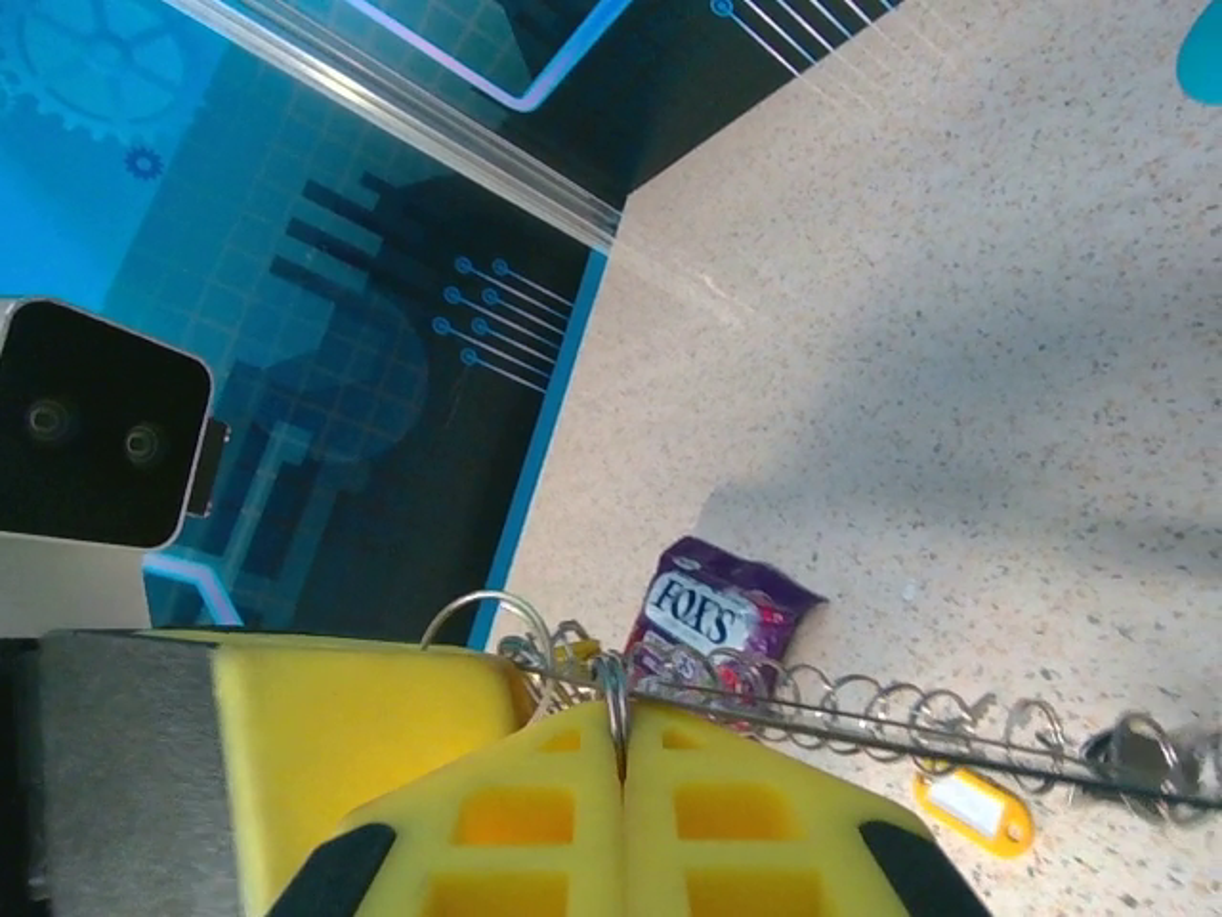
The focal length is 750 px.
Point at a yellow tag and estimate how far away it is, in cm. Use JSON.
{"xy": [969, 803], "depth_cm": 28.3}
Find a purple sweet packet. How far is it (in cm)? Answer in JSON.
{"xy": [715, 600], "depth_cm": 41.2}
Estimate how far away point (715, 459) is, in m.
0.511
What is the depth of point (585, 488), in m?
0.659
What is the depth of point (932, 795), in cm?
29.5
